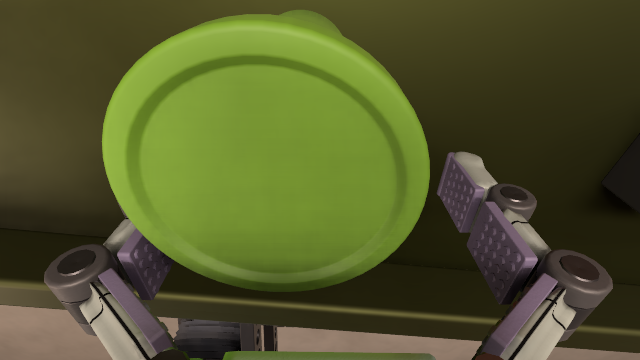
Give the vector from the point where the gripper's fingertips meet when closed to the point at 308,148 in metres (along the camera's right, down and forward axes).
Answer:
(-0.005, -0.002, -0.078)

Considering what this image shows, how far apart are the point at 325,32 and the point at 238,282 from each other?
67 millimetres

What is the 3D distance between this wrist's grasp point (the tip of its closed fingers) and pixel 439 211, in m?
0.125

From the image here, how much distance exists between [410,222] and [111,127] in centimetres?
6.5

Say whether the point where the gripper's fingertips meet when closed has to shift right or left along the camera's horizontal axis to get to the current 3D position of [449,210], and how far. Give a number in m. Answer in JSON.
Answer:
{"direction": "right", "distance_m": 0.053}

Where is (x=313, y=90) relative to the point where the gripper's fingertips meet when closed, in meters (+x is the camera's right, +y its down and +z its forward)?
(-0.004, -0.012, -0.085)

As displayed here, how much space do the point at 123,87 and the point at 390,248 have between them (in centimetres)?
6.6

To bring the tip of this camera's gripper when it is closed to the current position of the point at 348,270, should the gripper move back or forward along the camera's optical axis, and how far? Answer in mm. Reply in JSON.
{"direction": "back", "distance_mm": 59}

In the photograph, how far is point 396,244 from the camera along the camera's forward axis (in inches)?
2.96

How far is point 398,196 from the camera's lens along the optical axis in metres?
0.068

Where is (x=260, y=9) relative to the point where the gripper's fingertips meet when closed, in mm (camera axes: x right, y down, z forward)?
(-32, -81, 12)

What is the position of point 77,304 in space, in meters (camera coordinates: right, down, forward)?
(-0.063, 0.032, 0.079)

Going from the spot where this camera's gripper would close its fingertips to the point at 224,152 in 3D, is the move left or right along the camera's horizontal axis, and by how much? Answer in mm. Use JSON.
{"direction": "left", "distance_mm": 22}

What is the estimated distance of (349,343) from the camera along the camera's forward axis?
5.902 ft

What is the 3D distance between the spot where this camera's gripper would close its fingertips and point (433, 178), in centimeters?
10.2

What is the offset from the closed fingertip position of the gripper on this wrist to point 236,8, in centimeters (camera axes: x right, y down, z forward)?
(-4.4, -8.1, 1.2)

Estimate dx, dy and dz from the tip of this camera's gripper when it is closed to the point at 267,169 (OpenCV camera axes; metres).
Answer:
(-0.014, 0.002, -0.075)

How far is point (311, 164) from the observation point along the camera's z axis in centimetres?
6.4

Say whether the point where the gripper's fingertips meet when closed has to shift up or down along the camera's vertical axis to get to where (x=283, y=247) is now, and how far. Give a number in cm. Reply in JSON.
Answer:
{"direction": "down", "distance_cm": 2.2}

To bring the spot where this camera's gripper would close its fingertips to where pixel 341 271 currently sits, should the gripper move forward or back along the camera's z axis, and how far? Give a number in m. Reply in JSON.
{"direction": "back", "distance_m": 0.058}
